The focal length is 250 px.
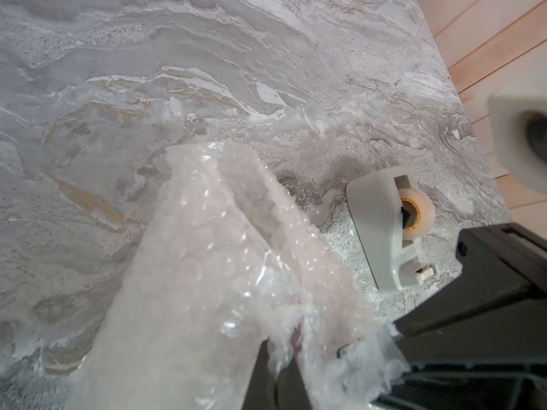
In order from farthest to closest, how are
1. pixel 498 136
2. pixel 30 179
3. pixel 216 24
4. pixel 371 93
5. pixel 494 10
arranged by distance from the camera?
pixel 494 10 > pixel 371 93 > pixel 216 24 > pixel 30 179 > pixel 498 136

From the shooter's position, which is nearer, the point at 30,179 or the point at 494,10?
the point at 30,179

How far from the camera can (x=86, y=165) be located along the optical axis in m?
0.175

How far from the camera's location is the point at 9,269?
146 mm

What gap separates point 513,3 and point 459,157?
0.277 m

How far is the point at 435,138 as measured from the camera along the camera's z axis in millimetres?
383

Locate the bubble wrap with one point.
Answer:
(219, 256)

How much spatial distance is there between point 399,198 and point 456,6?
485 millimetres

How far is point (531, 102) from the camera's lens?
6.2 cm

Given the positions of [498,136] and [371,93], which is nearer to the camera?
[498,136]

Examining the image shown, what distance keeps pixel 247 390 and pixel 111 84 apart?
218 mm

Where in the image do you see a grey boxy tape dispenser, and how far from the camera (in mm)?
[376,226], 246 mm

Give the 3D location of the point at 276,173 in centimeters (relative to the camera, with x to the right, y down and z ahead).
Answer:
(0.3, -2.8, 24.1)

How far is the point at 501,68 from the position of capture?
1.514 ft

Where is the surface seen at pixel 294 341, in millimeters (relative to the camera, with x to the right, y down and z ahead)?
(8, 46, 90)

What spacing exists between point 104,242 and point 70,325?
48 millimetres

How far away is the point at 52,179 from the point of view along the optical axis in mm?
164

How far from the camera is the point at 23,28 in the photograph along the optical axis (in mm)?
177

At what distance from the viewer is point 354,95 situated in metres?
0.321
